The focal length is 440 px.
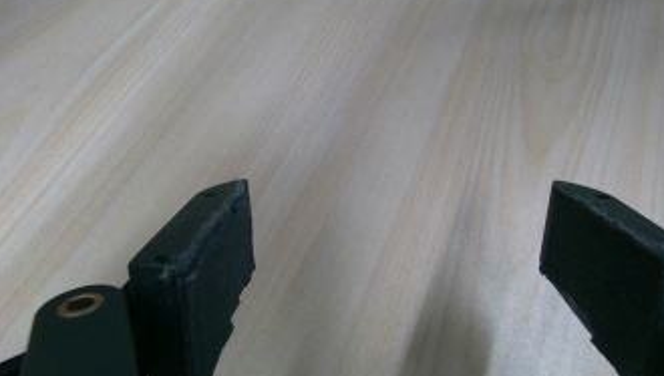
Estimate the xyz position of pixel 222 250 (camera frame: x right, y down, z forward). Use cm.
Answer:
(-2.0, 1.1, 8.1)

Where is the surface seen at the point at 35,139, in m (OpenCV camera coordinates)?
(-0.098, -0.016, 0.150)

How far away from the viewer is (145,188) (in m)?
0.141

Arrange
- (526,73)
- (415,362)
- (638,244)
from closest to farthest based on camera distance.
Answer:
(638,244) < (415,362) < (526,73)

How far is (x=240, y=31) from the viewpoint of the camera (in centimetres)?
17.5

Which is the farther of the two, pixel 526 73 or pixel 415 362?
pixel 526 73

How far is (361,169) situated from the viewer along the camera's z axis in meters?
0.144

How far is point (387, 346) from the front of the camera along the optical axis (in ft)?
0.386

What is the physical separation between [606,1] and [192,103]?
18.4cm

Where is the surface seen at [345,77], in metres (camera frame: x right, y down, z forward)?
(0.005, -0.042, 0.164)

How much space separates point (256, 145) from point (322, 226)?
0.122 feet

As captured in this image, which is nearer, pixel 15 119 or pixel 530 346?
pixel 530 346

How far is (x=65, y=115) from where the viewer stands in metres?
0.155

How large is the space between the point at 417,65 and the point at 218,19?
0.270 ft

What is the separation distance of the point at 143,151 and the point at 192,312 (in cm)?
9.4

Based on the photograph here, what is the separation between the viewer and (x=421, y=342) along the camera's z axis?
11.8 cm

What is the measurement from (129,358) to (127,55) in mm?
143

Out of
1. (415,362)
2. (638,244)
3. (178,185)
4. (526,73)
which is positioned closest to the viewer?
(638,244)

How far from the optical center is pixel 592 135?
15.1cm

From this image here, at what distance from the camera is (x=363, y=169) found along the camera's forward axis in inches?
5.68

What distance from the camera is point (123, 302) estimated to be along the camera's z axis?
0.067 meters

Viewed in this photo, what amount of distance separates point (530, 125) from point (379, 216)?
0.220ft

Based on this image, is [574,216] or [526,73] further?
[526,73]
